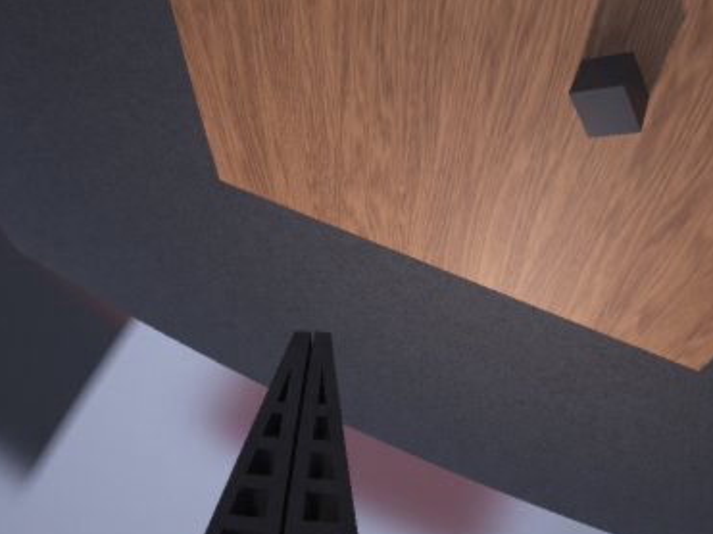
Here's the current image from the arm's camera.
Along the camera's viewing axis, pixel (635, 315) is 22 inches out.
Between the cube at (610, 95) and pixel (308, 31), the greater distance from the camera belongs to pixel (308, 31).
Seen from the camera, pixel (562, 269) lies at a depth of 22 inches.
The segment joining the cube at (610, 95) and pixel (481, 277) has a length of 12 inches.
The distance from the camera to pixel (185, 120) is 92 inches.
The distance from the camera to pixel (481, 277) is 25 inches.
The distance between the camera and pixel (208, 100) comes out to 24 inches.
